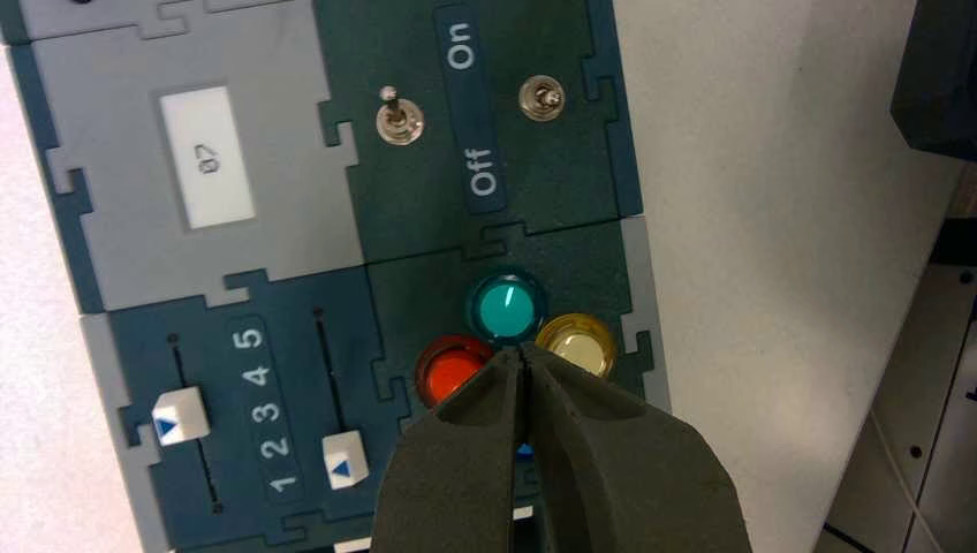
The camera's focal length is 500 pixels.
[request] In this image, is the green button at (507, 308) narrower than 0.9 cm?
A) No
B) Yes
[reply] A) No
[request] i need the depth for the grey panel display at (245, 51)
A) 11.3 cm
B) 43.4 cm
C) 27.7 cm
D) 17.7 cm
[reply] D) 17.7 cm
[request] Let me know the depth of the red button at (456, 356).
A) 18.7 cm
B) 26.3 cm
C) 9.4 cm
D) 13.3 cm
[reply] A) 18.7 cm
